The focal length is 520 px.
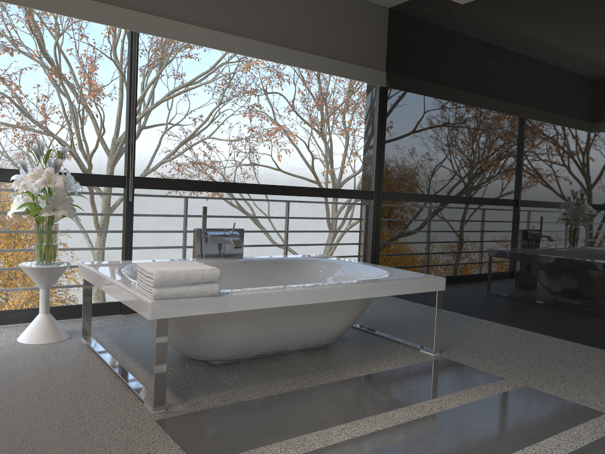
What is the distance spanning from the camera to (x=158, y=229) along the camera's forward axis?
5.57m

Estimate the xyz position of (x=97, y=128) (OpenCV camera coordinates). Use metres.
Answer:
(-6.44, -2.93, 16.48)

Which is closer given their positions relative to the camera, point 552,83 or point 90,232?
point 552,83

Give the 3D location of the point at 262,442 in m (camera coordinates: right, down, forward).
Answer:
(-0.16, 0.88, 2.08)

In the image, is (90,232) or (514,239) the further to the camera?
(90,232)

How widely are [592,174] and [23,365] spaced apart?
389 cm

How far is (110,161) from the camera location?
15990 mm

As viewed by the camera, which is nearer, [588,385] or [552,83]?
[588,385]

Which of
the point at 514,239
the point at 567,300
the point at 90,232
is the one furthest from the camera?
the point at 90,232

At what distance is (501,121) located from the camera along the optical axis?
14.4ft

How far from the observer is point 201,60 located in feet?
20.0

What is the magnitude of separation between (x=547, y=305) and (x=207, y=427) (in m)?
2.96

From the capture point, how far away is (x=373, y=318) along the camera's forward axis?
4.35 m

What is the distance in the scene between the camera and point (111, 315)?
13.3ft

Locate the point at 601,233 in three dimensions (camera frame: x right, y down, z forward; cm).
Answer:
(213, 9, 374)

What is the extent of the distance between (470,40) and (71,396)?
164 inches

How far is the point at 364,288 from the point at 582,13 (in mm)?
2712

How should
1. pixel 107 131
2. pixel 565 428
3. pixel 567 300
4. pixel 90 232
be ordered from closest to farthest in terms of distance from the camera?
1. pixel 565 428
2. pixel 567 300
3. pixel 107 131
4. pixel 90 232

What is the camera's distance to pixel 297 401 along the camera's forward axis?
2.52 meters

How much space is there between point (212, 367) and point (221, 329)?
0.31m

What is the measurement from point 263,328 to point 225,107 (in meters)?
3.96

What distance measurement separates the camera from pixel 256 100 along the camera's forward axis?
6.47 meters

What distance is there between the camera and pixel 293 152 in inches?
264
